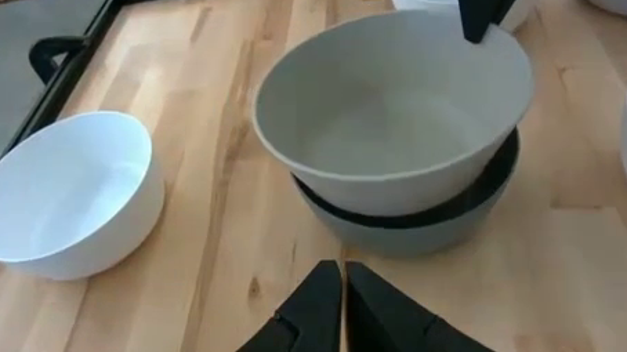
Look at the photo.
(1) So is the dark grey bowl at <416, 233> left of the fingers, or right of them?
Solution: right
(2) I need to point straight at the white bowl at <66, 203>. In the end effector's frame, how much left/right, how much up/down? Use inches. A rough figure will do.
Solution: left: 9 / down: 4
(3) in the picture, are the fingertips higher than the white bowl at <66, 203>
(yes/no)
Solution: No
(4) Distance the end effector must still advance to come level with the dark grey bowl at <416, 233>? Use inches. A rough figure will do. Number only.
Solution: 6
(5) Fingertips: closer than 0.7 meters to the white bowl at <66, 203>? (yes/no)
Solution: Yes
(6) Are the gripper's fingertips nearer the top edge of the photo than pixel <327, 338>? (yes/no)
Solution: Yes
